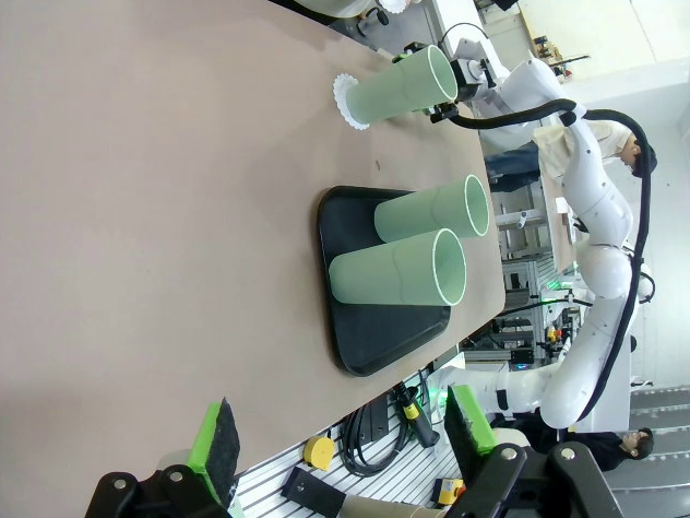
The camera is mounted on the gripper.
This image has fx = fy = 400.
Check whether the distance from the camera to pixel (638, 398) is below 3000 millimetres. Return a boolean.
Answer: False
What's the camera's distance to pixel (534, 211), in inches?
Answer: 88.6 inches.
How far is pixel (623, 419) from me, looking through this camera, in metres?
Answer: 1.742 metres.
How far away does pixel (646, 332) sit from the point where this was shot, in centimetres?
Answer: 410.1 centimetres.
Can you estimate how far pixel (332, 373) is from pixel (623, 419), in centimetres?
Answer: 219.1 centimetres.
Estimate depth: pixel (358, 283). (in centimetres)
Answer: 47.0 centimetres.
